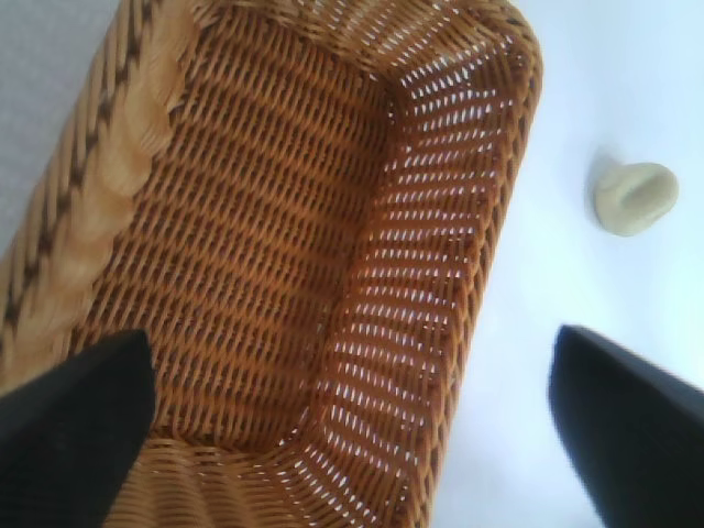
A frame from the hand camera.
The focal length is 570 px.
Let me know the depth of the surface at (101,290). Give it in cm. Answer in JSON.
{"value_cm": 25.3}
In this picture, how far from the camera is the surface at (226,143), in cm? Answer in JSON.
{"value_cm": 28.1}
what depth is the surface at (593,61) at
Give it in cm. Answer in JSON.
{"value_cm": 43.8}
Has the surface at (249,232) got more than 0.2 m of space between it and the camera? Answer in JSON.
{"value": true}
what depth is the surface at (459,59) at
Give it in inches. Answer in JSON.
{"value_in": 11.5}
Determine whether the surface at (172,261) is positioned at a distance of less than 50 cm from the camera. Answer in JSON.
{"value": true}
